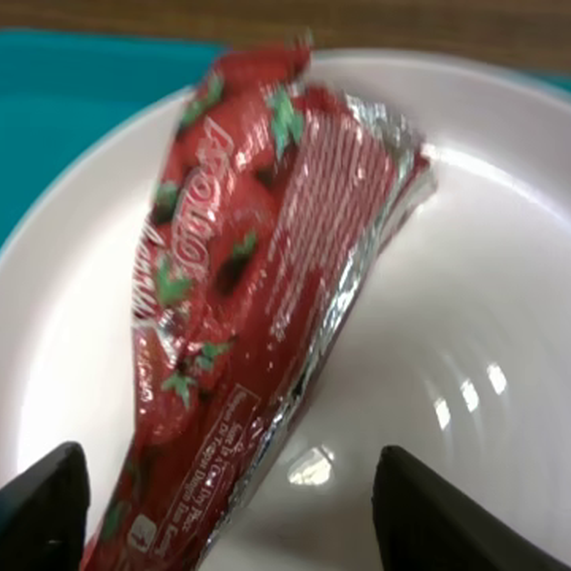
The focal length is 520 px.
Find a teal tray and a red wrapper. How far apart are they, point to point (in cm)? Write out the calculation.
Teal tray: pixel (8, 105), depth ≈ 18.0 cm
Red wrapper: pixel (294, 164), depth ≈ 10.9 cm
Offset across the image ≈ 9.9 cm
Depth offset = 18.0 - 10.9 = 7.1 cm
Total distance = √(offset across the image² + depth offset²) = √(9.9² + 7.1²) = 12.2 cm
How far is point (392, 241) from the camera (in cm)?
12.9
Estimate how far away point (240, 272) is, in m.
0.112
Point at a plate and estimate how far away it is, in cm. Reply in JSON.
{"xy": [535, 362], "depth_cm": 11.0}
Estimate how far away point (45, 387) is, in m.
0.138
